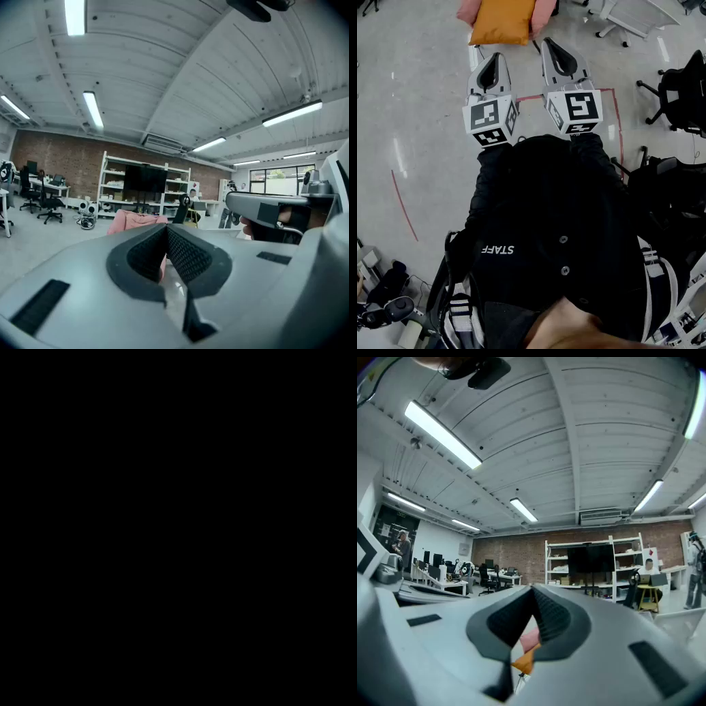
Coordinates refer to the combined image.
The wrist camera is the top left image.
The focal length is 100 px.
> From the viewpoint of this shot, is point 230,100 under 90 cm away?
no
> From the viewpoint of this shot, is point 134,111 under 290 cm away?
yes
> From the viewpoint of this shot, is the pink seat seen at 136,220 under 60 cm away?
no
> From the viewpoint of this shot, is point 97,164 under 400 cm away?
yes
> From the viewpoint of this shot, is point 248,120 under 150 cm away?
no
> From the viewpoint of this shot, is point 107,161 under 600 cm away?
yes
